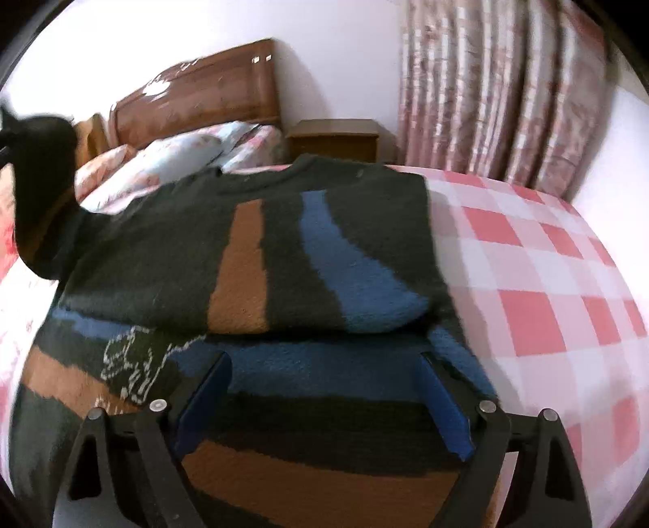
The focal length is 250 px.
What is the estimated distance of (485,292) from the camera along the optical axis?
157 millimetres

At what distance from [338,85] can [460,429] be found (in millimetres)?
1633

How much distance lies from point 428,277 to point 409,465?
106mm

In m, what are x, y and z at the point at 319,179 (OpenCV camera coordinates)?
(-0.003, -0.107, 0.246)

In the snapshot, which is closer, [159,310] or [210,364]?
[210,364]

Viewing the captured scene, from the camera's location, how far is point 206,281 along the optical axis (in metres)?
0.15

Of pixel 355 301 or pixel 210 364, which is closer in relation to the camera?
pixel 210 364

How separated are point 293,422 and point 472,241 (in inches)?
7.97

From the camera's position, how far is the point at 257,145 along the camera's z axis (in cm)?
104.4

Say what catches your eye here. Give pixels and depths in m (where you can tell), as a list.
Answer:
- wooden nightstand (337, 138): 1.113 m
- dark green sweater (284, 252): 0.165 m
- lifted sleeve (41, 171)
- wooden headboard (203, 94): 1.113 m

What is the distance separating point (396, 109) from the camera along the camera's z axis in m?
1.20

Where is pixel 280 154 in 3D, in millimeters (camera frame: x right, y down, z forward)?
(-233, -713, 1256)

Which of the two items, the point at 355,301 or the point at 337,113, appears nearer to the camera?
the point at 355,301

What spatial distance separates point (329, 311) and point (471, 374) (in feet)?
0.26

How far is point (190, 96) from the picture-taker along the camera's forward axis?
3.671ft

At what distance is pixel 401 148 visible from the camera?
3.753 ft

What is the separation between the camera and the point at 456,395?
0.07 meters

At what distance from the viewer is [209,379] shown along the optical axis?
85mm
